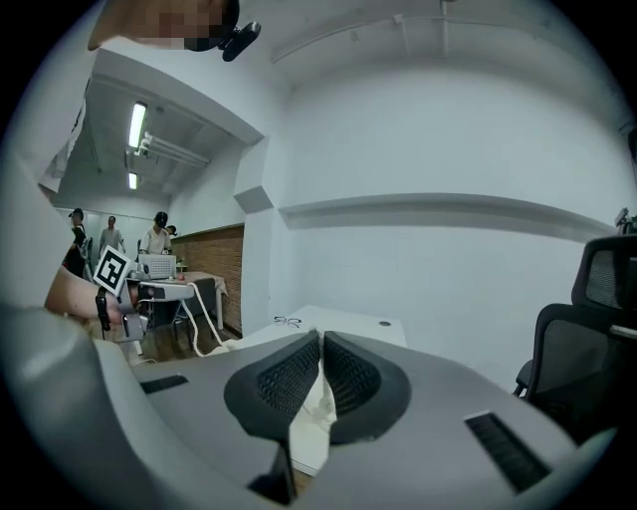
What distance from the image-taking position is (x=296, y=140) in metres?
1.159

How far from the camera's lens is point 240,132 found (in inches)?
41.25

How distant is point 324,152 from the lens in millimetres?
1019

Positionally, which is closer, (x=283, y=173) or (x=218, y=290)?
(x=283, y=173)

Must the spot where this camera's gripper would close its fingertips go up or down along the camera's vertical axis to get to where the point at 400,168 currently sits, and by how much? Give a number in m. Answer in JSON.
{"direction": "up", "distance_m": 0.588}

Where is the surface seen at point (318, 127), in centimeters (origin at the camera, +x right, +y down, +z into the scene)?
(-1.1, -111.2, 105.4)

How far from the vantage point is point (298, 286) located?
1.271m

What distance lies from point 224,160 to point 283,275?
2170 millimetres

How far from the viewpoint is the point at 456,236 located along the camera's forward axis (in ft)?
2.416

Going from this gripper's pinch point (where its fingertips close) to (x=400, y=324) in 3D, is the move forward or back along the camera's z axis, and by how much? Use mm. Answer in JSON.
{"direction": "forward", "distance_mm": 632}

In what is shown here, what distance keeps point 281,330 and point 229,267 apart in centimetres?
161.7

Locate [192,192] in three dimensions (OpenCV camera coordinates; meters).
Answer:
(-2.808, -1.415, 2.580)

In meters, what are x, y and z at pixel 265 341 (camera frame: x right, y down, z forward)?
(-0.218, 0.334, 0.533)

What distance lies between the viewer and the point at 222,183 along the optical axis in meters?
1.855

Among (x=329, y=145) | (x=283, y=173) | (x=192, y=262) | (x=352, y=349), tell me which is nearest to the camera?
(x=352, y=349)

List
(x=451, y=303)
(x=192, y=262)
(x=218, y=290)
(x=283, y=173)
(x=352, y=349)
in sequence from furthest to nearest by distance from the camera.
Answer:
(x=192, y=262), (x=218, y=290), (x=283, y=173), (x=451, y=303), (x=352, y=349)

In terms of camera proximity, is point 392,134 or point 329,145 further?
point 329,145

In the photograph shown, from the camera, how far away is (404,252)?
890 mm

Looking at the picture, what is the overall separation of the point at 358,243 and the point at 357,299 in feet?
1.290

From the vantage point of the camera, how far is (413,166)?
2.418 feet

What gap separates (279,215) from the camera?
124.2 centimetres

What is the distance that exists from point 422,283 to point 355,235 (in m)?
0.545

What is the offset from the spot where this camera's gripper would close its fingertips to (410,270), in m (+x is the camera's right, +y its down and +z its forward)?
(0.578, 0.032, 0.762)

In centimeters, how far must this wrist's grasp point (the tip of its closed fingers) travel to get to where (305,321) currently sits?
72.0

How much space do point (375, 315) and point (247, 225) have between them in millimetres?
1351

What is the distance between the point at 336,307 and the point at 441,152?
1.253m
